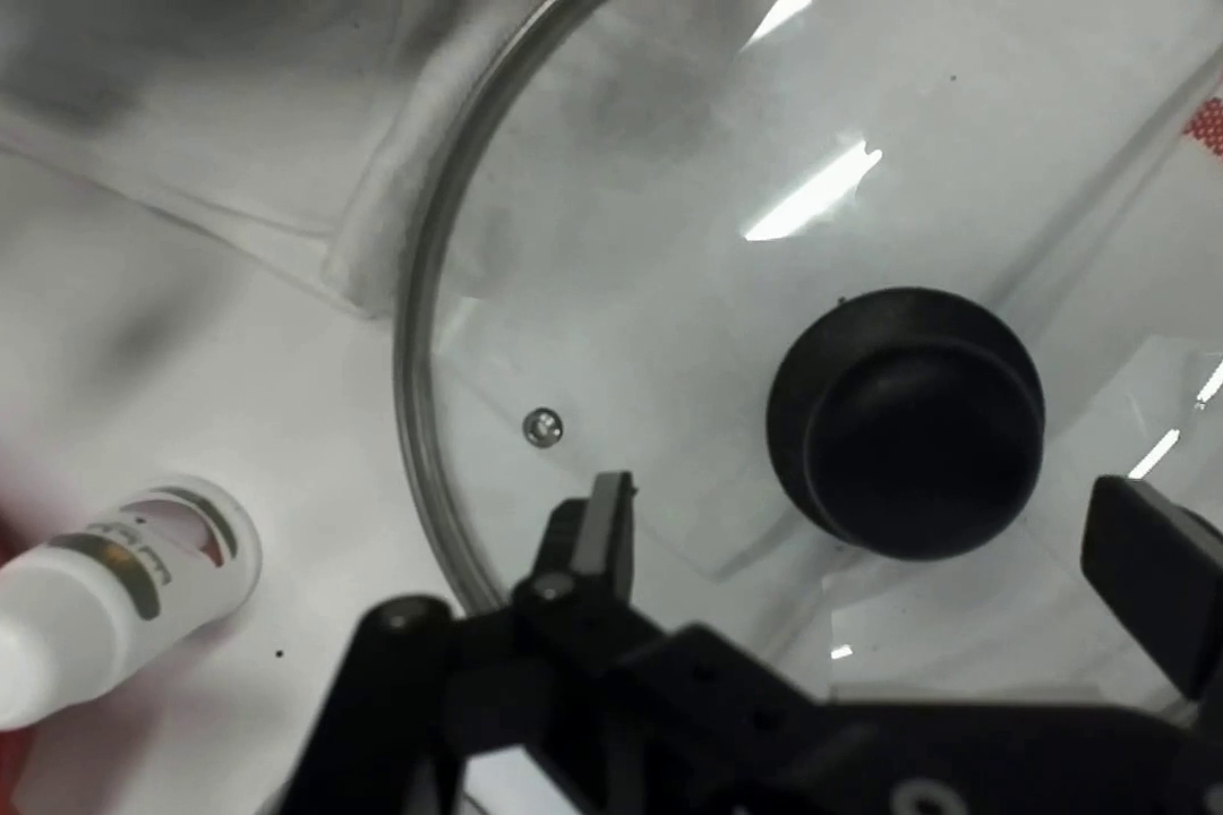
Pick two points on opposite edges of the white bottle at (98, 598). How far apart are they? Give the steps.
Actual size ≈ 3.7 cm
Edges: (65, 535), (136, 671)
Size in pixels = √((136 − 65)² + (671 − 535)²) = 153 px
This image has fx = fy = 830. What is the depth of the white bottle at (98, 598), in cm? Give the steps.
Depth = focal length × actual size / size in pixels = 830 × 3.7 / 153 = 20.1 cm
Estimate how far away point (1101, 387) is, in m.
0.21
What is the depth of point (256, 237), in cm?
22.2
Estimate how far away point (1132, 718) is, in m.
0.10
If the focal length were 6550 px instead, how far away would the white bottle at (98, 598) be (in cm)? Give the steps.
Depth = focal length × actual size / size in pixels = 6550 × 3.7 / 153 = 158.4 cm
